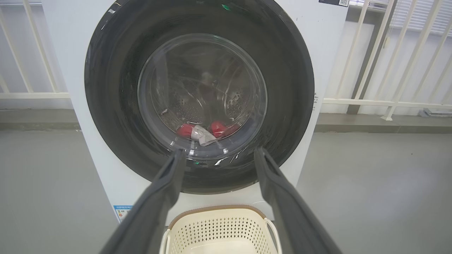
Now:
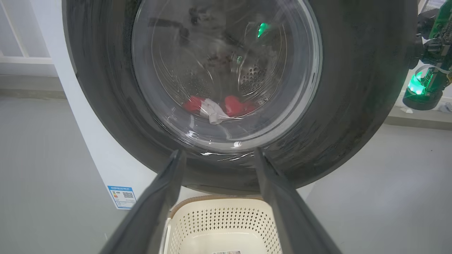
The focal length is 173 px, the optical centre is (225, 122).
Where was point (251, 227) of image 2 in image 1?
[243, 235]
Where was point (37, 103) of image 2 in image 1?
[38, 134]
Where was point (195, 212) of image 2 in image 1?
[192, 224]
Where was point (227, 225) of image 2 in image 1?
[221, 236]
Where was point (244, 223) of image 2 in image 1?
[236, 232]
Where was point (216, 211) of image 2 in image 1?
[211, 222]
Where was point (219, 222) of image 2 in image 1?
[213, 232]
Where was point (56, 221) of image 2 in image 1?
[63, 242]
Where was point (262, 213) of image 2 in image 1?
[251, 221]
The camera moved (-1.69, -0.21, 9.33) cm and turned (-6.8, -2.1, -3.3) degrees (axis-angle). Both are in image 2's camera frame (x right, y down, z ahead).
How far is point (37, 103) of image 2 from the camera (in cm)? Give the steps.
Same point in image 1: (38, 134)
Lens distortion: too large to triangulate
Estimated depth ≈ 99.5 cm
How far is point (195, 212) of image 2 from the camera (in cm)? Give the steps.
Same point in image 1: (192, 224)
Lens distortion: small
Corrected for the turn = (192, 224) rotated by (6.8, 2.1, 3.3) degrees = (195, 196)
Parallax in y = 196 - 212 = -16 px
Pixels from centre = 196 - 122 = 74 px
Depth = (focal length × move down - pixels from centre × move ahead) / parallax = (173 × (-0.21) - 74 × 9.33) / (-16) = (-36.33 - 690.42) / (-16) = -726.75 / (-16) = 45.4 cm
